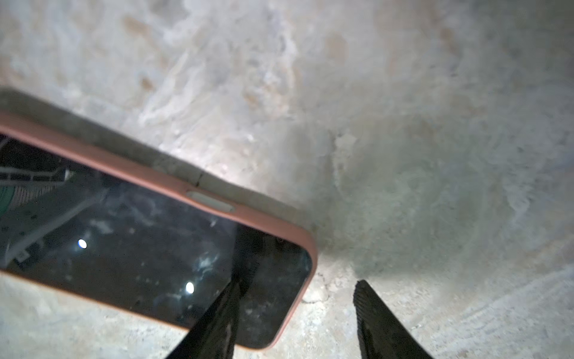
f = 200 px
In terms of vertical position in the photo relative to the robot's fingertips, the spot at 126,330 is further down.
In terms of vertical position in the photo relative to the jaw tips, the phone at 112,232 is further up.
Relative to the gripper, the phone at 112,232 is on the left.
